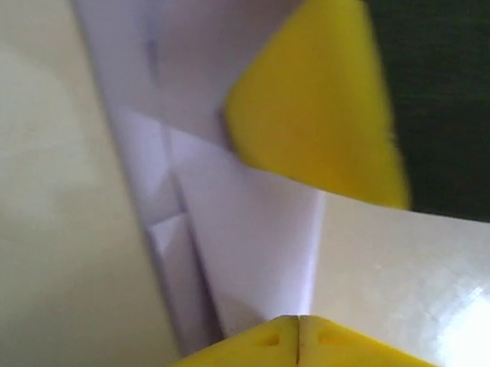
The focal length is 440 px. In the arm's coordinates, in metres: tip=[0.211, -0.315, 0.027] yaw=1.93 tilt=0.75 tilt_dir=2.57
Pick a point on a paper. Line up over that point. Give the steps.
Paper: at (239, 232)
Where the gripper would land: (270, 324)
Error right in the image ≈ -0.009 m
Error up in the image ≈ 0.022 m
Image right, in the arm's axes = (cos(yaw), sin(yaw)) = (cos(1.93), sin(1.93)) = (-0.352, 0.936)
Image up, in the arm's axes = (-sin(yaw), cos(yaw)) = (-0.936, -0.352)
Move = error right × image right + error up × image up = -0.009 × (-0.352, 0.936) + 0.022 × (-0.936, -0.352) = (-0.017, -0.016) m
Goal = tip + move = (0.211, -0.315) + (-0.017, -0.016) = (0.194, -0.331) m
Length of the move = √((-0.017)² + (-0.016)²) = 0.023 m
Already lined up (within 0.02 m)? 0.023 ≥ 0.02, so no
